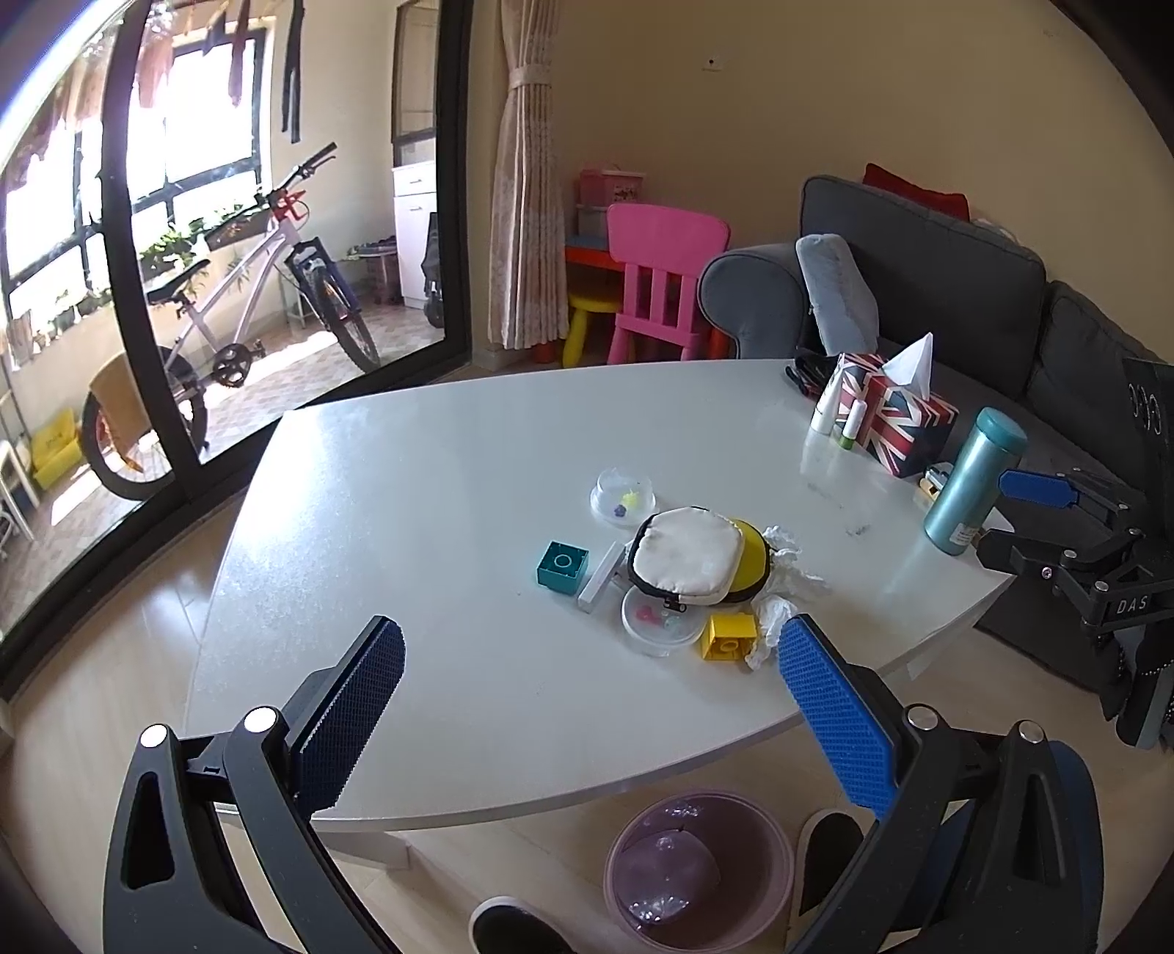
the white pouch-the grey sofa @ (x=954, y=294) closer to camera: white pouch
estimated width of the teal block @ (x=562, y=566) (cm): 3.6
distance camera to the yellow block @ (x=728, y=637) (cm): 29.1
the pink-purple waste bin distance to camera (cm): 47.7
